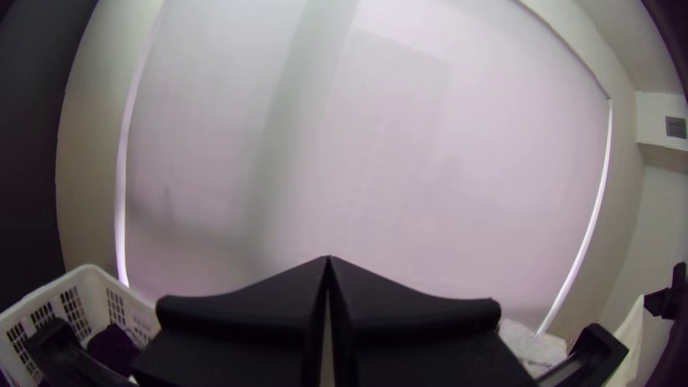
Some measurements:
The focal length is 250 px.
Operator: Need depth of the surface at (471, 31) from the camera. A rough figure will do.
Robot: 0.51 meters
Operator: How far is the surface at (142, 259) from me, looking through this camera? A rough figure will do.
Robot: 0.67 meters
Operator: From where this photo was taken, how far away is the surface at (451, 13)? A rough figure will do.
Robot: 0.50 meters
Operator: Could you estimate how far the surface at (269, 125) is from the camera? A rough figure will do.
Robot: 0.59 meters
